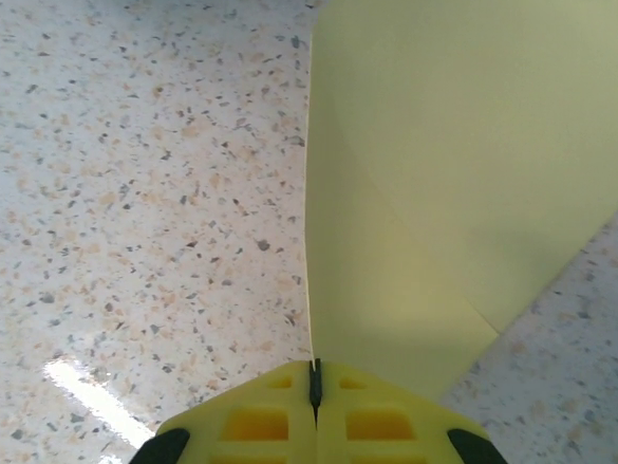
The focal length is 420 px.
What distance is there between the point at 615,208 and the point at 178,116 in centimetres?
14.6

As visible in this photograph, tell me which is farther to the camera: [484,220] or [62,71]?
[62,71]

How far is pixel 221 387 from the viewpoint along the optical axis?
0.122 metres

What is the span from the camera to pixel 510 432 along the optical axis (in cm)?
11.5

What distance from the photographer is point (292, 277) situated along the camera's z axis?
0.421 feet

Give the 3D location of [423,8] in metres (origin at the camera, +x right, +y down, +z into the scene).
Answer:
(0.041, -0.080, 0.146)

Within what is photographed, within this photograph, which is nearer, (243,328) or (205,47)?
(243,328)

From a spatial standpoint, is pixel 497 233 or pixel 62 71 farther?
pixel 62 71

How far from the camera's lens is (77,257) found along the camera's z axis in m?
0.133

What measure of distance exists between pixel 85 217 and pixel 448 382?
0.125 m

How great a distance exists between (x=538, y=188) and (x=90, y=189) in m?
0.147

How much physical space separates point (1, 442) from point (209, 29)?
0.492ft

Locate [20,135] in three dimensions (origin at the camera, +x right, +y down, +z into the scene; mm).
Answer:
(-102, -34, 145)

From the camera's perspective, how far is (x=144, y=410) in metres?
0.121

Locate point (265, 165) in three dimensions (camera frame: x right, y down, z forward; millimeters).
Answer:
(-14, -22, 137)

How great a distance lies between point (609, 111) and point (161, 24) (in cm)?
16.0

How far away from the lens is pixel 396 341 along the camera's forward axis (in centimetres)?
12.1

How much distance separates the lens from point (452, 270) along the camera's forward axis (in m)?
0.125

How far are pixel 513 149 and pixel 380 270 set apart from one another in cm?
5.9

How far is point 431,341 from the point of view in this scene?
0.120 m

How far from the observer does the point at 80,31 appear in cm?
15.4
